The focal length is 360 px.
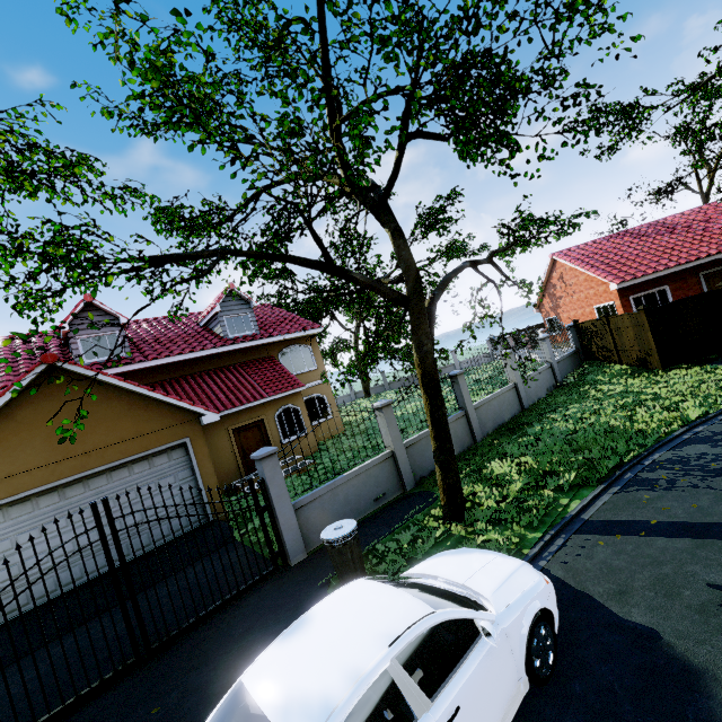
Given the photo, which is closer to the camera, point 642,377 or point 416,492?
point 416,492

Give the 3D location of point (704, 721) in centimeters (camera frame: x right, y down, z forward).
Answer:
(292, 306, 307)

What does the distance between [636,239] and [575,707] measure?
26.0m

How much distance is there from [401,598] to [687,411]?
32.3ft

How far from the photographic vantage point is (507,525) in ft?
22.4

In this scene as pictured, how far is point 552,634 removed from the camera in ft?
13.1

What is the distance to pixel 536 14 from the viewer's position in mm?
7680

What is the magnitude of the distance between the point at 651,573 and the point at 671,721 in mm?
2016

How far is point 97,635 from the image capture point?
23.0 ft

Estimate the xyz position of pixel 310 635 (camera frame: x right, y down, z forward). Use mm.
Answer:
(-474, 2593, 3408)

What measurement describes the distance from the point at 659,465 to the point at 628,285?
15.7 metres

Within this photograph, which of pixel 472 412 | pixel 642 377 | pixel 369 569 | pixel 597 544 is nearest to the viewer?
pixel 597 544

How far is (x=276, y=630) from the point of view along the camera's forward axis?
574cm

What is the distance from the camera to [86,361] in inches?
572

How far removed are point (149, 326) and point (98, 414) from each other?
10.8m

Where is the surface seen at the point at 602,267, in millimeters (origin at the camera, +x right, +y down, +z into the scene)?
(13741, -5285, 20500)

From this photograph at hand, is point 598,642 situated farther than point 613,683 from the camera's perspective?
Yes

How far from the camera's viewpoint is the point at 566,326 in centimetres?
1969

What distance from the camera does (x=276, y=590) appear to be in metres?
6.87

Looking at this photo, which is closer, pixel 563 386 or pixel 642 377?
pixel 642 377

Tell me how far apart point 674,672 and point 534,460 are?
6017 millimetres

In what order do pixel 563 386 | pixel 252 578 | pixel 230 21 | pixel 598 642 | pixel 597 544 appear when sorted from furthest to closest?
1. pixel 563 386
2. pixel 230 21
3. pixel 252 578
4. pixel 597 544
5. pixel 598 642

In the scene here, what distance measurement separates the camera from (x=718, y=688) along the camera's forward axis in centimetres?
327
